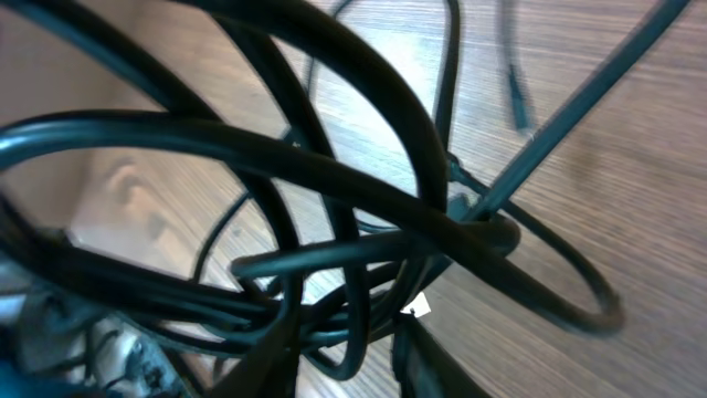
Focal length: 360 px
Prompt: Are the camera and the point at 647,381 separated by more than 49cm? Format: JSON
Response: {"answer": false}

Prompt: Depth of the point at 693,131 from the viewer (cm)? Format: JSON
Response: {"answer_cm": 21.2}

Prompt: What's the distance to the point at 45,206 from the camera position (cm)? Format: JSON
Response: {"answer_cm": 70.2}

Prompt: Depth-wise, the point at 640,63 or the point at 282,67: which comes first? Format: JSON
Response: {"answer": "point at 282,67"}

Prompt: Find the distance between the point at 568,220 and the camera. In cm, please. Format: JSON
Response: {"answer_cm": 24.3}

Prompt: If I drew a straight line from the point at 568,220 to the point at 287,327, how long would it be (cm)? Format: JSON
Response: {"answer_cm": 22.8}

Prompt: Distance of the point at 287,327 from the lens (cm)? Format: JSON
Response: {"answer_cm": 8.5}

